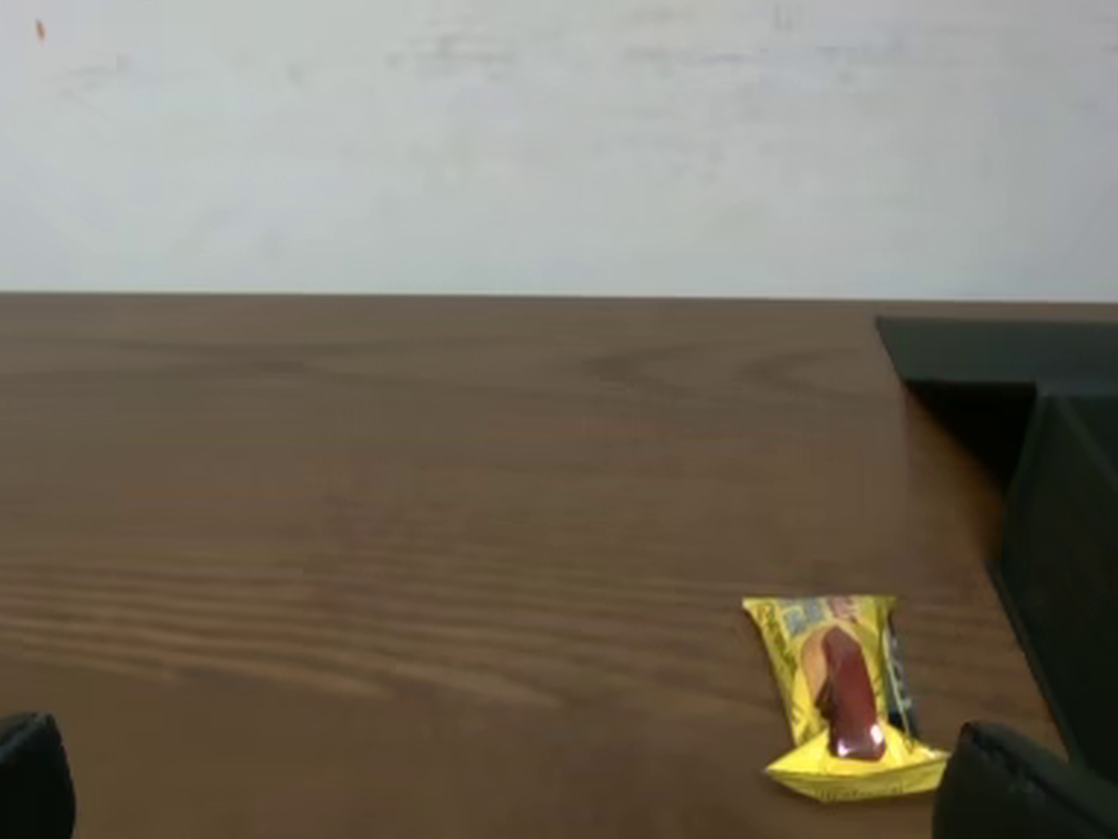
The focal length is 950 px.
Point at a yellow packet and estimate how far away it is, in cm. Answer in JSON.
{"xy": [860, 755], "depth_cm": 27.1}
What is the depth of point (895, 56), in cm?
56.6
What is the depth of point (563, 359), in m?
0.546
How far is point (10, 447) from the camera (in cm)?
48.8
